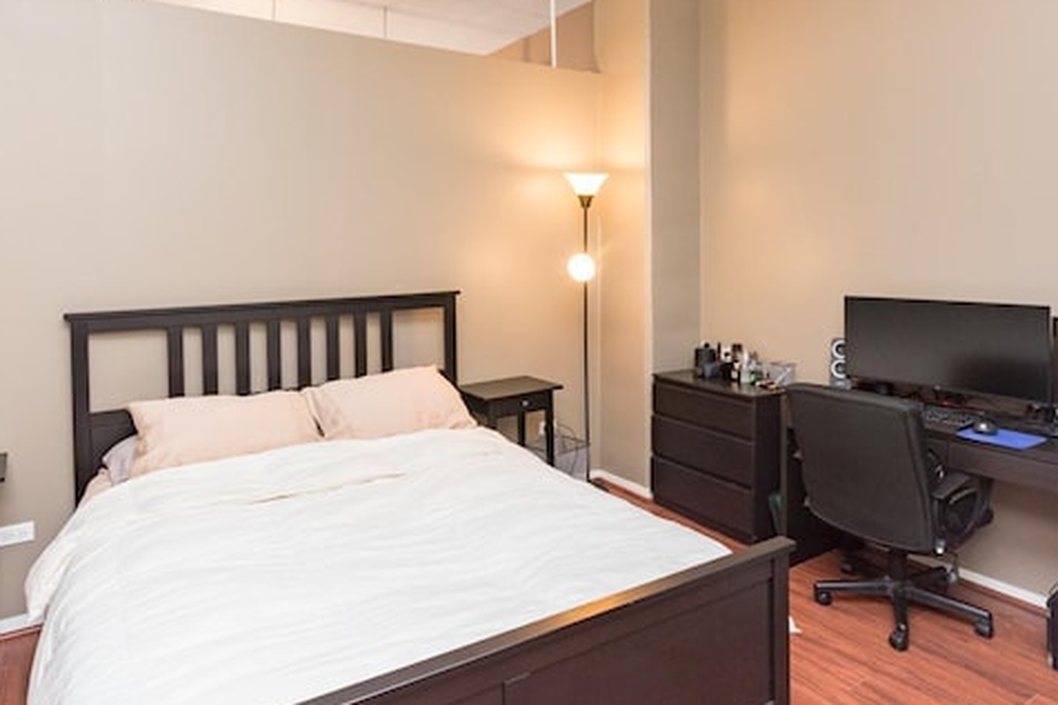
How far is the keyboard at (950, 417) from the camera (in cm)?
291.8
